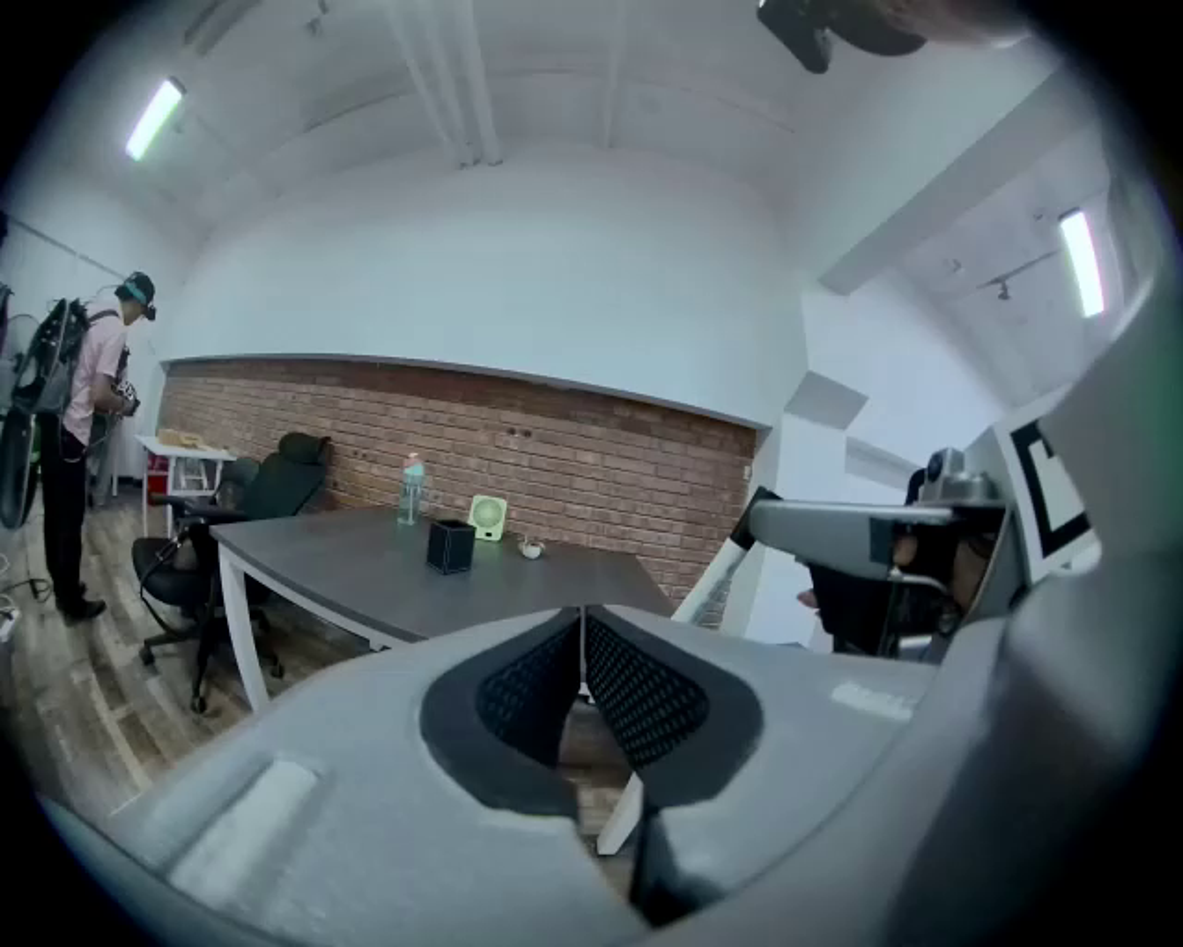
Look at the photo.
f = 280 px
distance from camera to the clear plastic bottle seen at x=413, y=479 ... 0.975 m.
